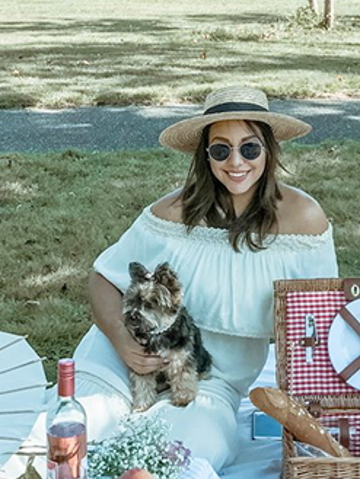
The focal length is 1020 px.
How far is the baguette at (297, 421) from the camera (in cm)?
382.0
